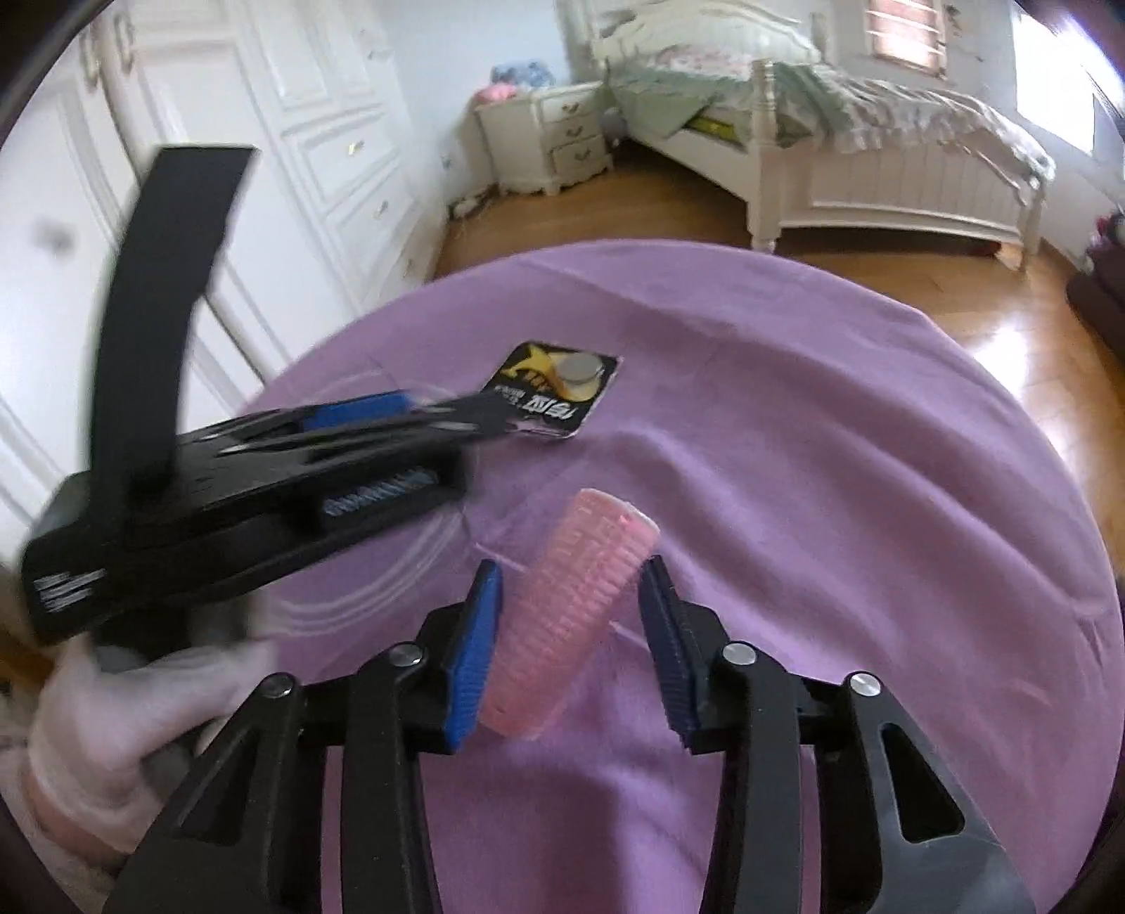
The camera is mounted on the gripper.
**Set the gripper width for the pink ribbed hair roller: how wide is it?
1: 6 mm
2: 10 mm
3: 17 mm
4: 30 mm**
4

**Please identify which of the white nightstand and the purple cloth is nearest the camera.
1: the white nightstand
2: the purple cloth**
2

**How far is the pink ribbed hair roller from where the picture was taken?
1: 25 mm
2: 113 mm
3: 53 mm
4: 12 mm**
2

